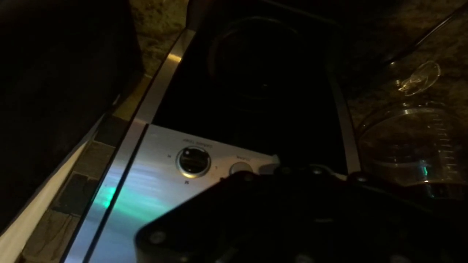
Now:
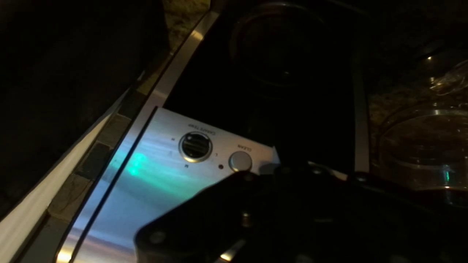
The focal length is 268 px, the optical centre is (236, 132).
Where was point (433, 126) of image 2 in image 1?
[405, 125]
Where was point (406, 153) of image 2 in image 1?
[383, 153]
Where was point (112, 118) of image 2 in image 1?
[89, 146]
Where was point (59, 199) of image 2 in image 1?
[35, 240]
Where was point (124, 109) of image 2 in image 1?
[100, 135]
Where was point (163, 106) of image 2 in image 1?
[153, 123]
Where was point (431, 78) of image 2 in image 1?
[397, 81]
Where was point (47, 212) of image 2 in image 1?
[22, 255]
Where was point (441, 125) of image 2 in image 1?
[412, 123]
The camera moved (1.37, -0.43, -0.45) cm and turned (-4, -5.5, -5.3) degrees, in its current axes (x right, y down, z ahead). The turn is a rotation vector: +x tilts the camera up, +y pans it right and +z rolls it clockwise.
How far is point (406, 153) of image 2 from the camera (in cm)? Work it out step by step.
Same point in image 1: (383, 153)
Lens distortion: small
Without the rotation = (383, 153) rotated by (4, 5.5, 5.3) degrees = (416, 150)
Shift in x = 416 - 406 = 10 px
Pixels from centre = 416 - 236 = 180 px
Depth = (focal length * move right - pixels from centre * move ahead) / shift = (268 * 1.37 - 180 * (-0.45)) / 10 = (367.16 - (-81)) / 10 = 448.16 / 10 = 44.8 cm
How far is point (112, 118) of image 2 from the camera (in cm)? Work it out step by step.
Same point in image 1: (89, 146)
Lens distortion: small
Without the rotation = (89, 146) rotated by (4, 5.5, 5.3) degrees = (121, 115)
Shift in x = 121 - 112 = 9 px, too small to triangulate
Depth by eye ~ 37.8 cm
